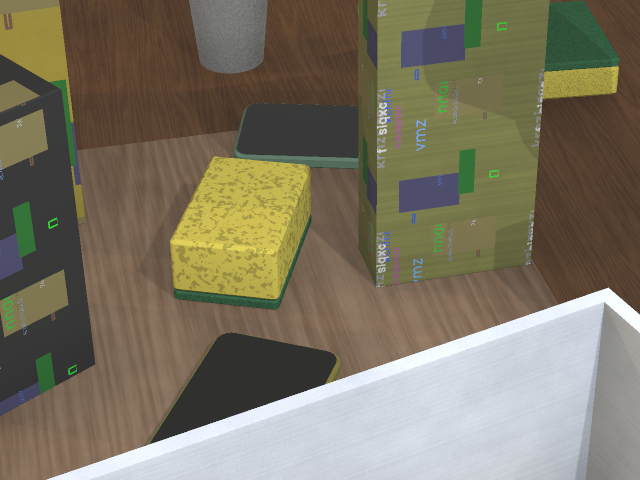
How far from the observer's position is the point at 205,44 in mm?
1100

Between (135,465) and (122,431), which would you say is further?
(122,431)

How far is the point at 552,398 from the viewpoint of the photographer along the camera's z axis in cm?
68.8

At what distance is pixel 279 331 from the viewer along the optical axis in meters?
0.85

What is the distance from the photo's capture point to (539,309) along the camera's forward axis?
86.8 cm

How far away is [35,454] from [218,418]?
92mm

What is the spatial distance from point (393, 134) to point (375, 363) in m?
0.12

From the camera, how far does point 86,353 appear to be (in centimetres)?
82.4

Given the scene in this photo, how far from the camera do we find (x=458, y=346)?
0.65 metres

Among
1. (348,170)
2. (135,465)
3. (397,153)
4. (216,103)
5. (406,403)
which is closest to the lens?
(135,465)

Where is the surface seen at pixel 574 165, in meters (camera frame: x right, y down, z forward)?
(0.163, -0.048, 0.997)

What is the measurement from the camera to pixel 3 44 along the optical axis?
0.87 m

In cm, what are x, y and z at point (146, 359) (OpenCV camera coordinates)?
(-9.3, 6.4, 83.6)

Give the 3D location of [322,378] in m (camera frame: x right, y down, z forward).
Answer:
(0.001, 0.072, 0.808)

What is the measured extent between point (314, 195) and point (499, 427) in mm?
320

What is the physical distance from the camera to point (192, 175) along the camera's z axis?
0.99m

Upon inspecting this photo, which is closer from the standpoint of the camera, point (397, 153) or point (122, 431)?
point (122, 431)

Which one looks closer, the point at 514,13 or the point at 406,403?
the point at 406,403

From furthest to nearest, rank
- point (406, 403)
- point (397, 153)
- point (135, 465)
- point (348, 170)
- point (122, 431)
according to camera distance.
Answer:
point (348, 170) > point (397, 153) > point (122, 431) > point (406, 403) > point (135, 465)

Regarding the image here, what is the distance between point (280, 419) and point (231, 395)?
185 millimetres

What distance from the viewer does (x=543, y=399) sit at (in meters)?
0.69

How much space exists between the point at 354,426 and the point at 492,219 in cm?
27.1

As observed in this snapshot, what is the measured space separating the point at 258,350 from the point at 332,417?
20.4cm
